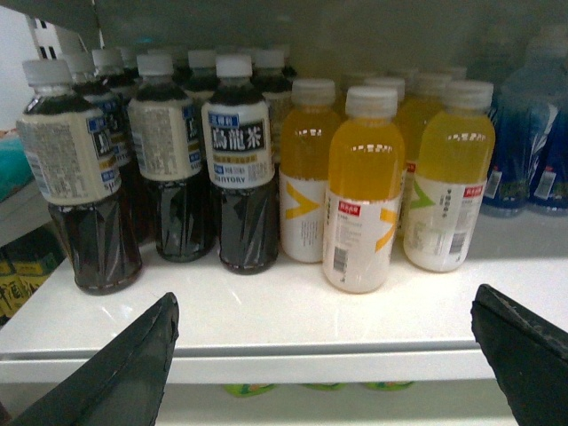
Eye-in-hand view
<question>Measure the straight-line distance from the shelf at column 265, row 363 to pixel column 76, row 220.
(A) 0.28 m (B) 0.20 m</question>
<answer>B</answer>
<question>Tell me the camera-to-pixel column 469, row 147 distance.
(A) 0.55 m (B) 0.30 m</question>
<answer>B</answer>
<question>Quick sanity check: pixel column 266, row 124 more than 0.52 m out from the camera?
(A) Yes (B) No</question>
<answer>B</answer>
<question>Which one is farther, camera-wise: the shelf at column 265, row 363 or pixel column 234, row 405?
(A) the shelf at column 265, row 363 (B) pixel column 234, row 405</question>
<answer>B</answer>
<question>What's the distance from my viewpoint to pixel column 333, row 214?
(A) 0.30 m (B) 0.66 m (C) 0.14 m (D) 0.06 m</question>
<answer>A</answer>
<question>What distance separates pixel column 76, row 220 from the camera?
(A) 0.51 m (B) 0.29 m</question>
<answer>B</answer>
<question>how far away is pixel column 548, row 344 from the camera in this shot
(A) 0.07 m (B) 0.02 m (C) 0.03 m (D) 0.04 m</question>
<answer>A</answer>
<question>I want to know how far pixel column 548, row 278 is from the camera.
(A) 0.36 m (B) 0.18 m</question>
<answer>A</answer>
